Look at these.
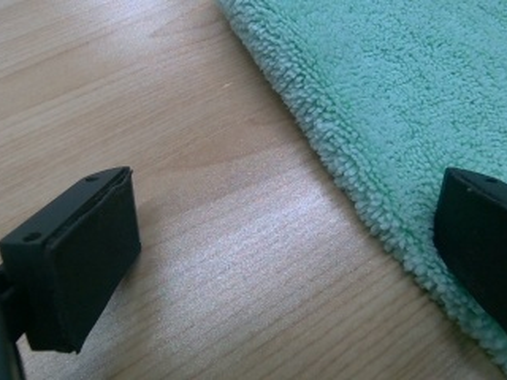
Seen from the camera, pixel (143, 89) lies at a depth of 12.2cm.
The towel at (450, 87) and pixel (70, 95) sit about 13.1cm from each other.
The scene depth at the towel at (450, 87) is 11.4cm.
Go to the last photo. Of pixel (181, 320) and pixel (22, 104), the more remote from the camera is pixel (22, 104).
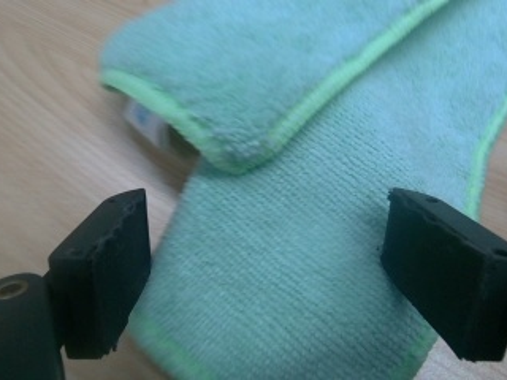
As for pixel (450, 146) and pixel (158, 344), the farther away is pixel (450, 146).
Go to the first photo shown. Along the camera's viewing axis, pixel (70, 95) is 12.1cm out.
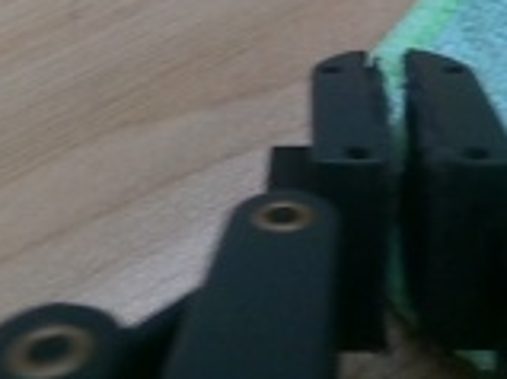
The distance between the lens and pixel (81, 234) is 11.0cm.
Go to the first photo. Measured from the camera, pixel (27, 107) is 11.9cm away.
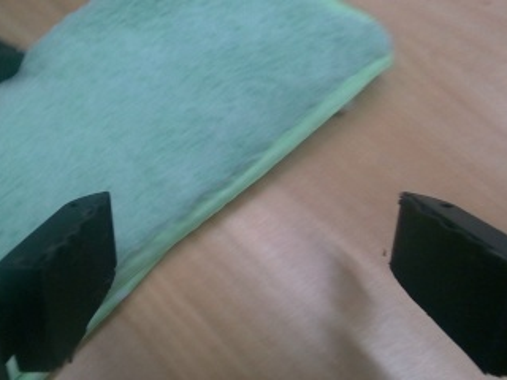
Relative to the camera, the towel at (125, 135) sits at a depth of 13.6cm.
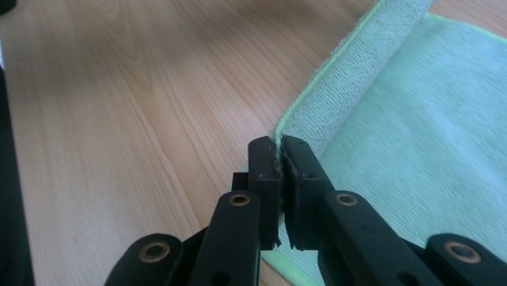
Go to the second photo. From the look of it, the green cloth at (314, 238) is 9.8cm from the camera.
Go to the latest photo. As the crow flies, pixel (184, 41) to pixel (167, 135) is 9.6cm.
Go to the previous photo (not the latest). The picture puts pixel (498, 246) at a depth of 7.0cm.
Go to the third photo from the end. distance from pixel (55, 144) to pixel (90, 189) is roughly 1.0cm
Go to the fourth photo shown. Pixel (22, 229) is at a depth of 11.2cm.
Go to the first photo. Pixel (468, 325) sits 8.5cm from the camera.
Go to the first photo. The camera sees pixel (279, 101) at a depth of 11.9cm.
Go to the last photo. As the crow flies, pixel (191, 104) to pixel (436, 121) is 17.2cm.
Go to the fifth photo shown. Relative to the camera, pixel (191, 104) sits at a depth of 19.2cm.
